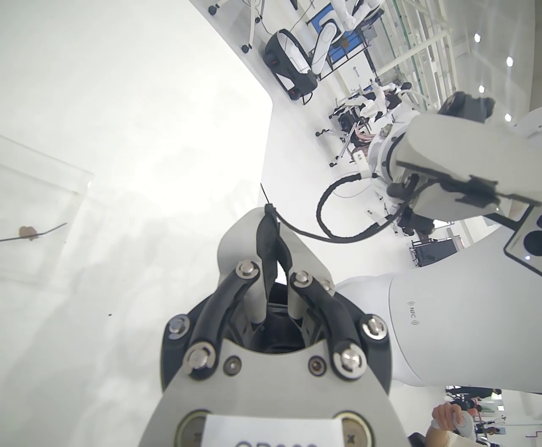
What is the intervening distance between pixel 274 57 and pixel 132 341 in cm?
275.2

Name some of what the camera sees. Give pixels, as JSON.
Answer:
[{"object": "zip tie", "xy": [322, 237]}]

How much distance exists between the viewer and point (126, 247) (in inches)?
8.23

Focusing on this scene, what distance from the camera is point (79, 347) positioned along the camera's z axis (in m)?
0.157

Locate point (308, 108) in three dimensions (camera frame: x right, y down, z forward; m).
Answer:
(0.465, -1.644, 2.876)

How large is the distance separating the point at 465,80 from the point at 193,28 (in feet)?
21.565

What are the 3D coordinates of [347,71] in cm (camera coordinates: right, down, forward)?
(168.6, -362.4, 468.6)

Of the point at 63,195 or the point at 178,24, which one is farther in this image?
the point at 178,24

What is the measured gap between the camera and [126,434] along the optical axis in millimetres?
159

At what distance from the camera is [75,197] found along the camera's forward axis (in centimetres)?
18.5

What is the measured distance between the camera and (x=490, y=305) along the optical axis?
26.5cm

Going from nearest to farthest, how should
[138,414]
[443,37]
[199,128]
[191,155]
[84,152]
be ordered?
1. [138,414]
2. [84,152]
3. [191,155]
4. [199,128]
5. [443,37]

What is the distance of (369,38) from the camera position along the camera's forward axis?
4.244 m

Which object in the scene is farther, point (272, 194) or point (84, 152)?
point (272, 194)

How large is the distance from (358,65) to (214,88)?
579.8 centimetres

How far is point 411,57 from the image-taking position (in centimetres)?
449.4

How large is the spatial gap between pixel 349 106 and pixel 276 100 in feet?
6.340

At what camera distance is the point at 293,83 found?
91.06 inches
